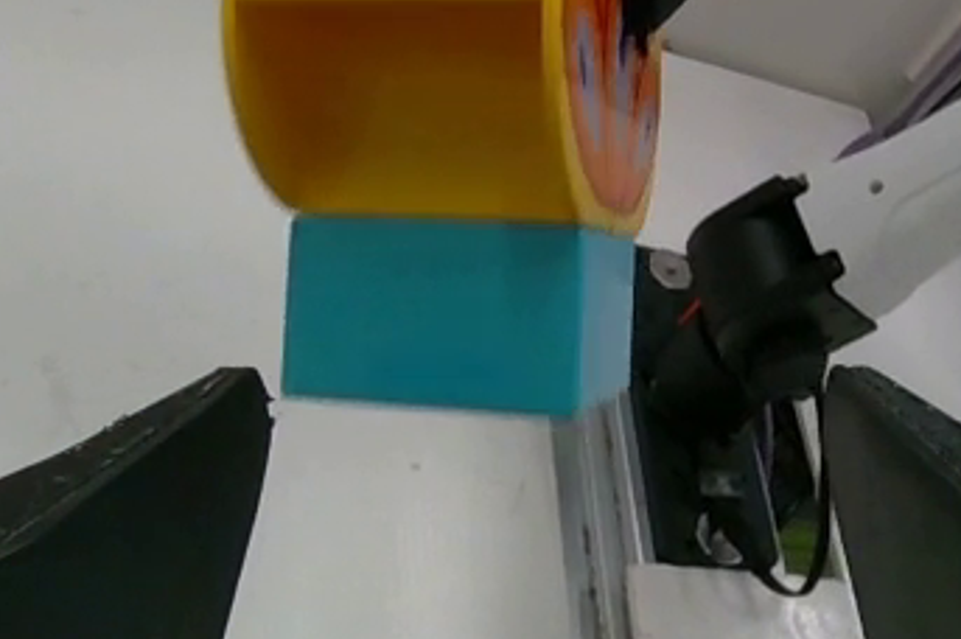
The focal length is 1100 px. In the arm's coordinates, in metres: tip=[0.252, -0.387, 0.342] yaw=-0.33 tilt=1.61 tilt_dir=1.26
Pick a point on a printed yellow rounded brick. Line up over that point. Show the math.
Printed yellow rounded brick: at (432, 57)
Where the gripper would land: (536, 387)
Gap right in the picture ≈ -0.032 m
Gap up in the picture ≈ -0.005 m (as if seen from straight overhead; perspective puts the point's pixel above the landing spot)
Picture right, in the arm's axes = (cos(yaw), sin(yaw)) = (cos(-0.33), sin(-0.33)) = (0.946, -0.324)
Picture up, in the arm's axes = (-sin(yaw), cos(yaw)) = (0.324, 0.946)
Move = gap right * picture right + gap up * picture up = -0.032 * (0.946, -0.324) + (-0.005) * (0.324, 0.946) = (-0.032, 0.006) m
Goal = tip + move = (0.252, -0.387) + (-0.032, 0.006) = (0.220, -0.381) m
Distance to move = sqrt((-0.032)^2 + 0.006^2) = 0.033 m
Lined up before moving (within 0.02 m)? 0.033 >= 0.02, so no
